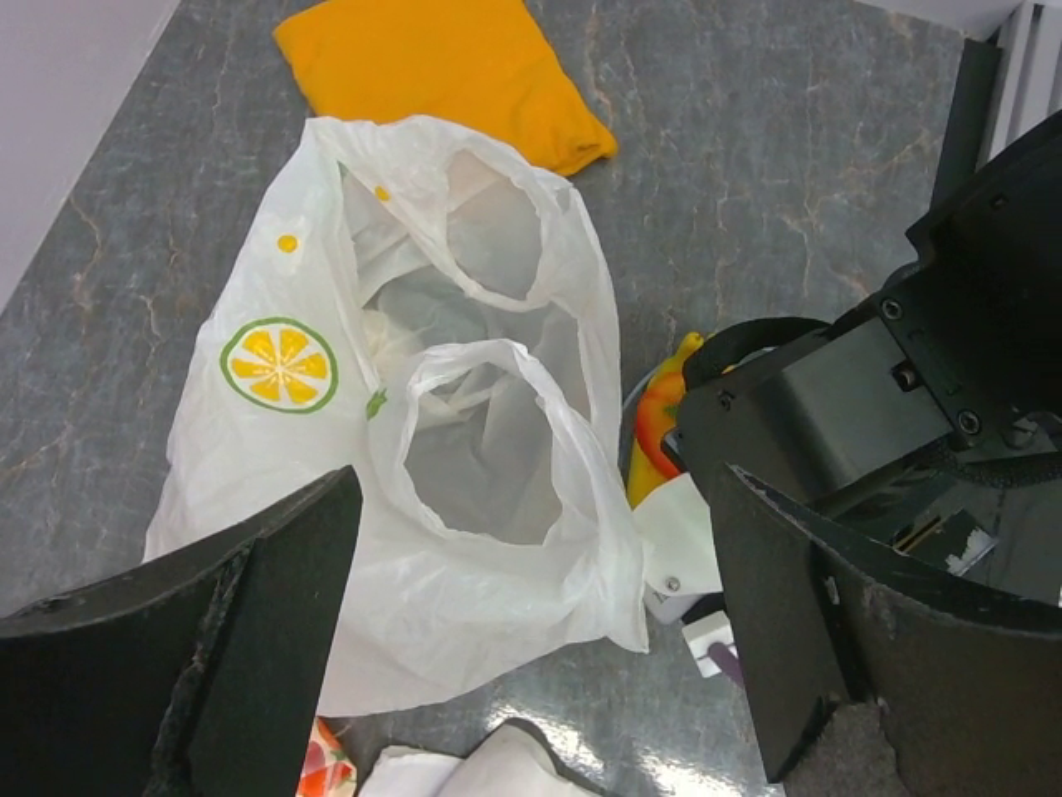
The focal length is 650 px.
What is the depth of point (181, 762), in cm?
7.6
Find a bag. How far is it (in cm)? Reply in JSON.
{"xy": [410, 327], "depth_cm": 51.2}
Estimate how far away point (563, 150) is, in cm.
54.5
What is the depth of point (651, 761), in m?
0.452
